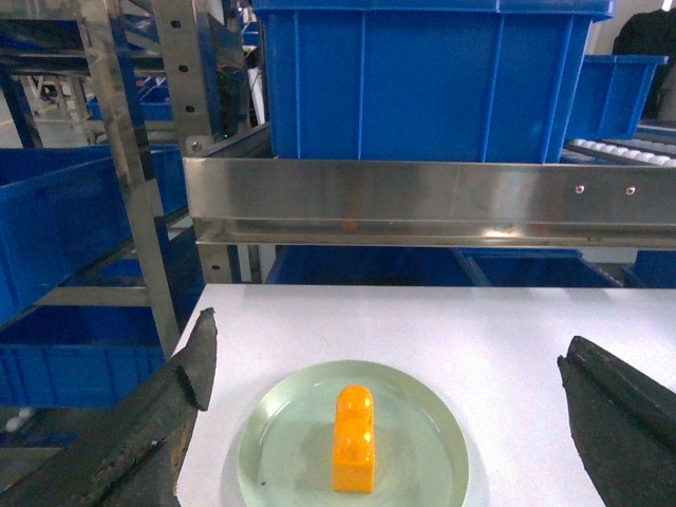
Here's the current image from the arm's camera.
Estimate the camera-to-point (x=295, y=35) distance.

about 42.1 centimeters

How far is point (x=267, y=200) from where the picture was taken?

about 48.7 centimeters

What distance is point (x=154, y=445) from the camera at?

about 7.7 centimeters

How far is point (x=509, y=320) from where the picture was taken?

about 52.0 centimeters

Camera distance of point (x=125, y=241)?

about 84.7 centimeters

